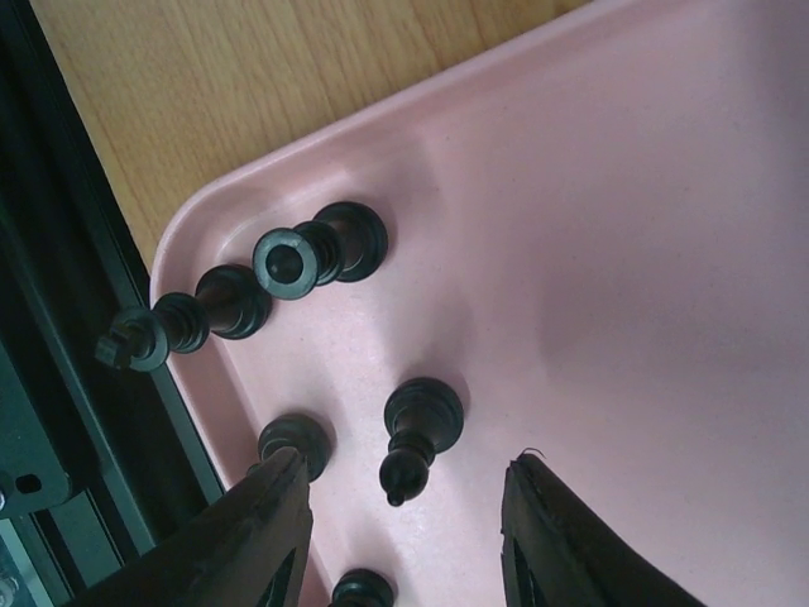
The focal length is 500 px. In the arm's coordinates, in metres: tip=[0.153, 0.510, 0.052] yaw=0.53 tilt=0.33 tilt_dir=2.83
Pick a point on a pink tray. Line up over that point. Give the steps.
Pink tray: at (608, 190)
Going straight down, the gripper lands at: (411, 475)
Error right in the picture: about 0.036 m
Error up in the picture: about 0.055 m
Picture right, in the arm's axes = (cos(yaw), sin(yaw)) = (cos(0.53), sin(0.53)) = (0.863, 0.506)
Picture up, in the arm's axes = (-sin(yaw), cos(yaw)) = (-0.506, 0.863)
Move = error right * picture right + error up * picture up = 0.036 * (0.863, 0.506) + 0.055 * (-0.506, 0.863) = (0.003, 0.066) m
Target = tip + move = (0.153, 0.510) + (0.003, 0.066) = (0.156, 0.576) m
Distance to move = sqrt(0.003^2 + 0.066^2) = 0.066 m
Lined up already (within 0.02 m)? 0.066 >= 0.02, so no
